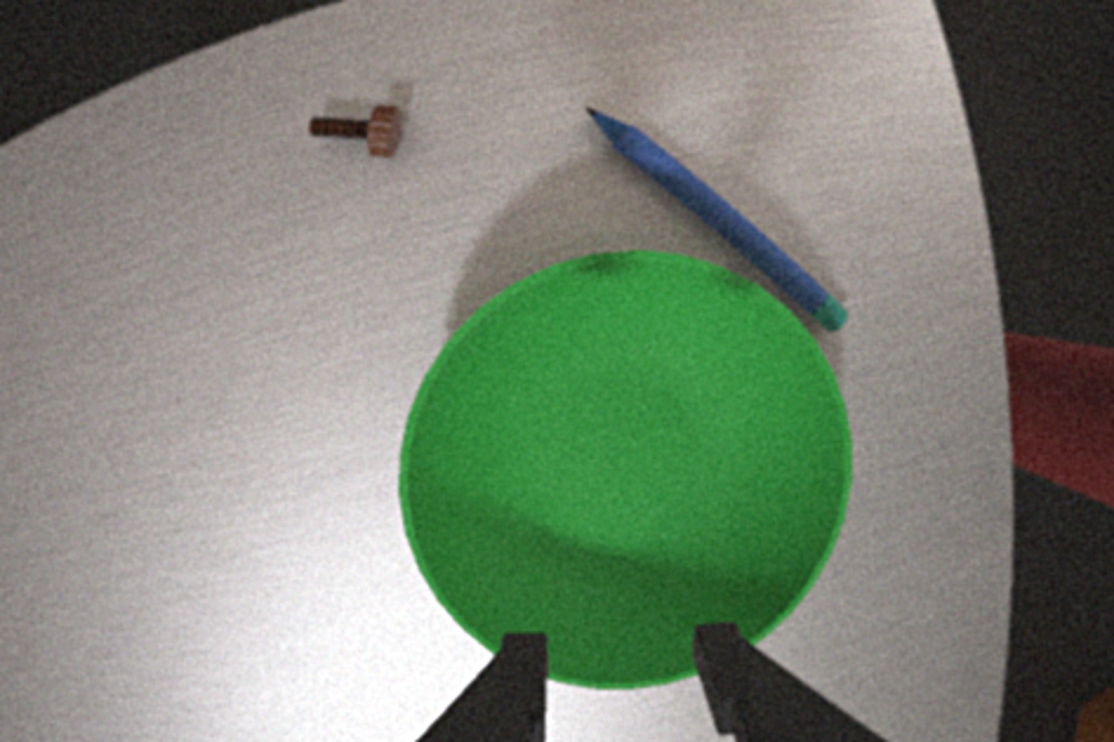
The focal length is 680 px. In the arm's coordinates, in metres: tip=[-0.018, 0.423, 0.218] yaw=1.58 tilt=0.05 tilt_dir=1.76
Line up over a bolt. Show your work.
Bolt: at (375, 130)
Spot straight below the gripper: (579, 478)
Error right in the picture: about -0.068 m
Error up in the picture: about 0.130 m
Picture right, in the arm's axes = (cos(yaw), sin(yaw)) = (cos(1.58), sin(1.58)) = (-0.009, 1.000)
Picture up, in the arm's axes = (-sin(yaw), cos(yaw)) = (-1.000, -0.009)
Move = error right * picture right + error up * picture up = -0.068 * (-0.009, 1.000) + 0.130 * (-1.000, -0.009) = (-0.129, -0.069) m
Target = tip + move = (-0.018, 0.423) + (-0.129, -0.069) = (-0.147, 0.354) m
Distance to move = sqrt((-0.129)^2 + (-0.069)^2) = 0.146 m
Already lined up (within 0.02 m)? 0.146 >= 0.02, so no
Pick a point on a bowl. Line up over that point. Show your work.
Bowl: at (625, 465)
Spot straight below the gripper: (579, 478)
Error right in the picture: about 0.018 m
Error up in the picture: about 0.004 m
Picture right, in the arm's axes = (cos(yaw), sin(yaw)) = (cos(1.58), sin(1.58)) = (-0.009, 1.000)
Picture up, in the arm's axes = (-sin(yaw), cos(yaw)) = (-1.000, -0.009)
Move = error right * picture right + error up * picture up = 0.018 * (-0.009, 1.000) + 0.004 * (-1.000, -0.009) = (-0.004, 0.018) m
Target = tip + move = (-0.018, 0.423) + (-0.004, 0.018) = (-0.022, 0.441) m
Distance to move = sqrt((-0.004)^2 + 0.018^2) = 0.018 m
Already lined up (within 0.02 m)? 0.018 < 0.02, so yes
